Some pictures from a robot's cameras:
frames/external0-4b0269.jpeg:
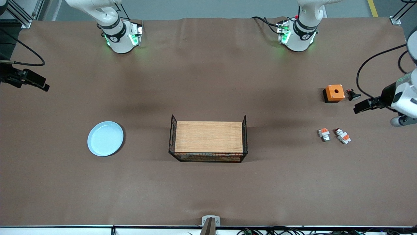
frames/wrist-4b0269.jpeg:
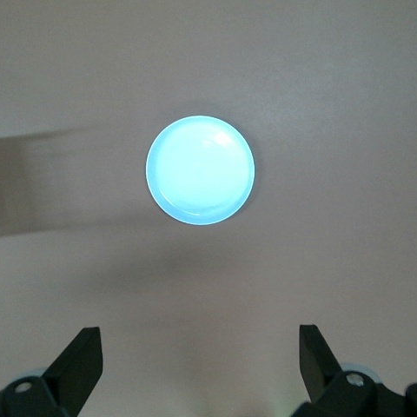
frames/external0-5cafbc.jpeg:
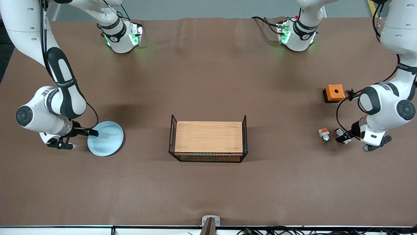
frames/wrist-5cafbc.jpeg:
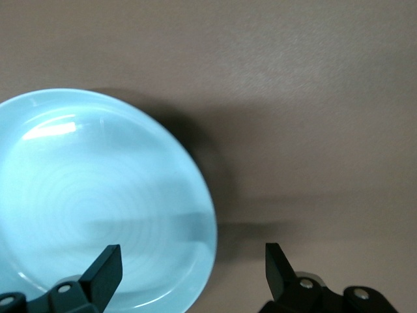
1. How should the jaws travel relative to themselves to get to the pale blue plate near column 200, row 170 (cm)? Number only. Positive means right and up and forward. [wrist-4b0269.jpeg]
[-2.5, +7.8, +43.7]
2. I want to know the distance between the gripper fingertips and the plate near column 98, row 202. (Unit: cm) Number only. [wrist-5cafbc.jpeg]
7.7
